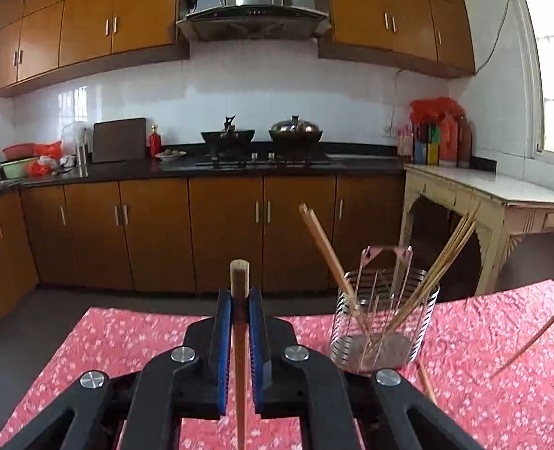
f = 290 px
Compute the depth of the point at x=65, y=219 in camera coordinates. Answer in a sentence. Measured from the camera, the point at x=65, y=219 is 136.7 cm away.
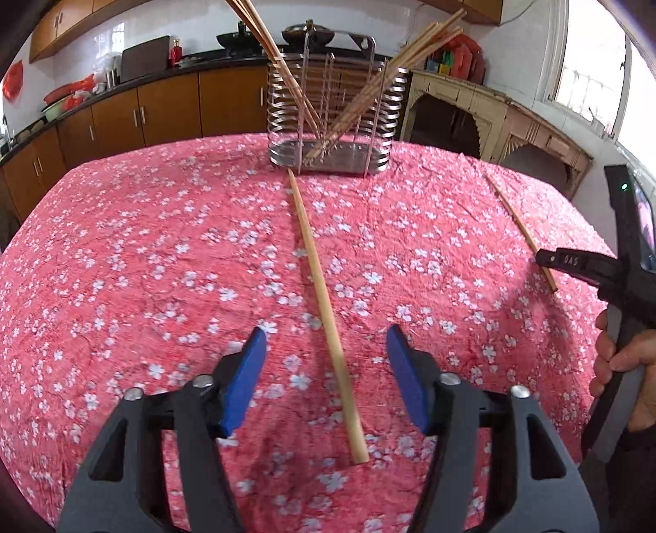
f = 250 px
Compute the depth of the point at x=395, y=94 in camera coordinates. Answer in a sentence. Measured from the camera, the point at x=395, y=94 is 22.2 cm away.
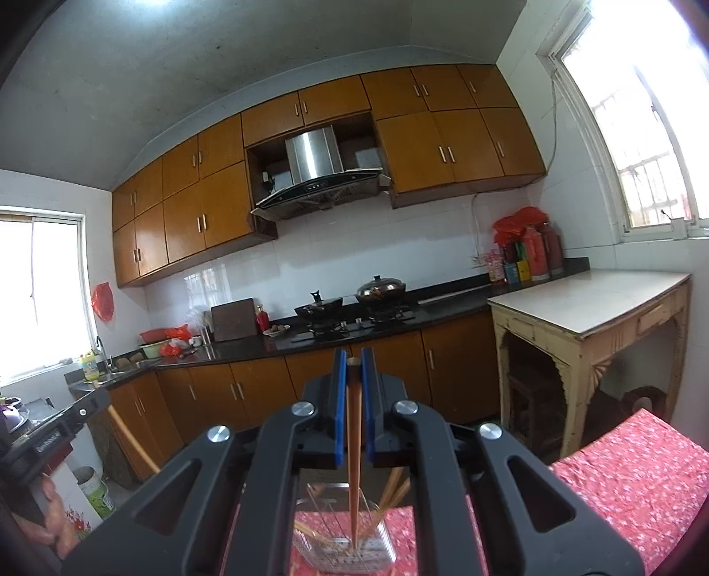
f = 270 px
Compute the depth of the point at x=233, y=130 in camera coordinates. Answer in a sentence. Measured from the camera, the point at x=233, y=130 is 157.2 cm away.
